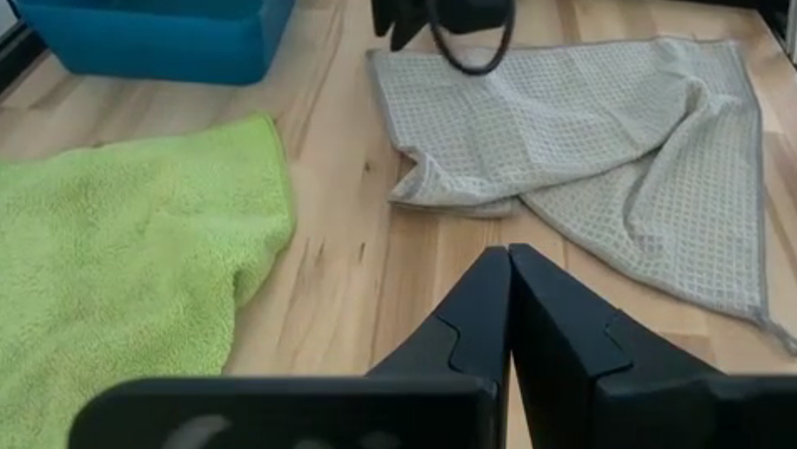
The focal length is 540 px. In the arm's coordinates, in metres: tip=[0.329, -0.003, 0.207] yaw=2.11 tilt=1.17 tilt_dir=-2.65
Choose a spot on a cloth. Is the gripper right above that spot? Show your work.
Cloth: at (603, 133)
Going straight down, the gripper lands: below the picture
Gap right in the picture ≈ 0.139 m
Gap up in the picture ≈ 0.297 m
Picture right, in the arm's axes = (cos(yaw), sin(yaw)) = (cos(2.11), sin(2.11)) = (-0.513, 0.858)
Picture up, in the arm's axes = (-sin(yaw), cos(yaw)) = (-0.858, -0.513)
Move = gap right × picture right + gap up × picture up = 0.139 × (-0.513, 0.858) + 0.297 × (-0.858, -0.513) = (-0.326, -0.033) m
Goal = tip + move = (0.329, -0.003) + (-0.326, -0.033) = (0.003, -0.036) m
Length of the move = √((-0.326)² + (-0.033)²) = 0.328 m
Lined up (within 0.02 m)? 0.328 ≥ 0.02, so no
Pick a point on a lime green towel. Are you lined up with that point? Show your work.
Lime green towel: at (92, 252)
Going straight down, the gripper lands: below the picture
Gap right in the picture ≈ -0.218 m
Gap up in the picture ≈ 0.148 m
Picture right, in the arm's axes = (cos(yaw), sin(yaw)) = (cos(2.11), sin(2.11)) = (-0.513, 0.858)
Picture up, in the arm's axes = (-sin(yaw), cos(yaw)) = (-0.858, -0.513)
Move = gap right × picture right + gap up × picture up = -0.218 × (-0.513, 0.858) + 0.148 × (-0.858, -0.513) = (-0.015, -0.263) m
Goal = tip + move = (0.329, -0.003) + (-0.015, -0.263) = (0.314, -0.266) m
Length of the move = √((-0.015)² + (-0.263)²) = 0.263 m
Lined up (within 0.02 m)? 0.263 ≥ 0.02, so no
